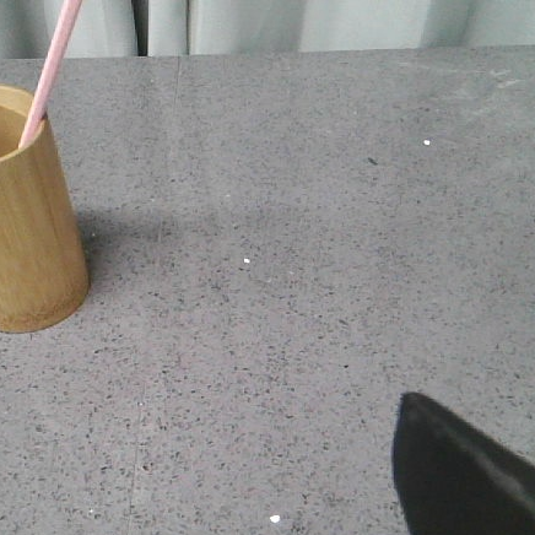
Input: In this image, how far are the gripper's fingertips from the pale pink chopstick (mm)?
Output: 228 millimetres.
